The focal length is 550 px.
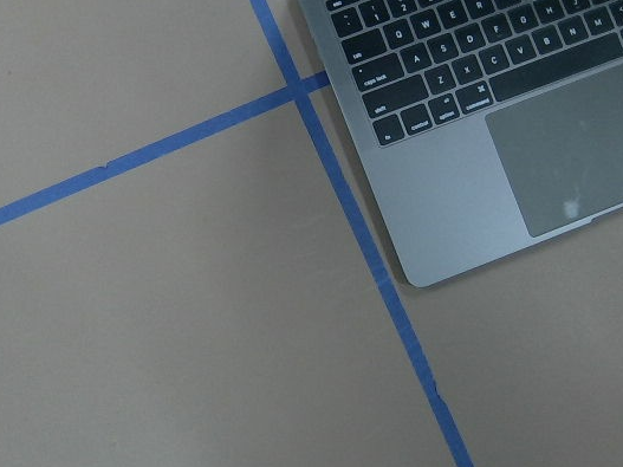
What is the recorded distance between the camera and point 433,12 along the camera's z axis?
36.0 centimetres

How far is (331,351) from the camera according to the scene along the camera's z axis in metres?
0.352

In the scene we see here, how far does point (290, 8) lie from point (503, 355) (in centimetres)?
26.5

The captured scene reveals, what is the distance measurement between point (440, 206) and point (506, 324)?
8.9 centimetres

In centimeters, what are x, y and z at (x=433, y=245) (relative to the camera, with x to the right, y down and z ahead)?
(7.8, 0.8, 35.3)

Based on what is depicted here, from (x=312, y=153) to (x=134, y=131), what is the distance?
0.115 m

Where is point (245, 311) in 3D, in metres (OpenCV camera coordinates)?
(-0.042, 0.050, 0.350)

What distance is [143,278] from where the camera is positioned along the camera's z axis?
0.348 meters

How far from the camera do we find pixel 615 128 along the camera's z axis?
14.34 inches

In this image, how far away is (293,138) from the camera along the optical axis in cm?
35.7

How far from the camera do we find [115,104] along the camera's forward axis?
35.1cm

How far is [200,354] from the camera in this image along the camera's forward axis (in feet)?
1.140

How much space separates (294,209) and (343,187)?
35 mm

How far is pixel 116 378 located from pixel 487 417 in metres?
0.239

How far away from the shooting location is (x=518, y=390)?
357 millimetres

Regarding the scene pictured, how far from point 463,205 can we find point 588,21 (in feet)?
0.489

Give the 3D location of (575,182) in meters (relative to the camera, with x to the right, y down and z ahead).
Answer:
(0.173, -0.033, 0.361)

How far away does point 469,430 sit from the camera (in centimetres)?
35.5
